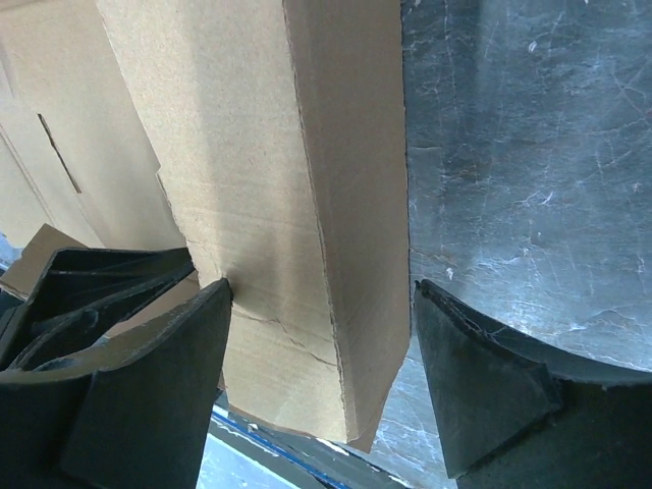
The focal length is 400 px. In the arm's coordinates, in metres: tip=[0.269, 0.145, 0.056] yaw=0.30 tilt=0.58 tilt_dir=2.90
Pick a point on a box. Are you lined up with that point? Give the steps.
Box: at (266, 104)
Going straight down, the gripper lands at: (321, 290)
Error right in the image ≈ -0.005 m
Error up in the image ≈ 0.072 m
Image right, in the arm's axes = (cos(yaw), sin(yaw)) = (cos(0.30), sin(0.30)) = (0.955, 0.296)
Image up, in the arm's axes = (-sin(yaw), cos(yaw)) = (-0.296, 0.955)
Move = error right × image right + error up × image up = -0.005 × (0.955, 0.296) + 0.072 × (-0.296, 0.955) = (-0.026, 0.067) m
Goal = tip + move = (0.269, 0.145) + (-0.026, 0.067) = (0.243, 0.212) m
Distance to move = √((-0.026)² + 0.067²) = 0.072 m
Lined up (within 0.02 m)? 0.072 ≥ 0.02, so no
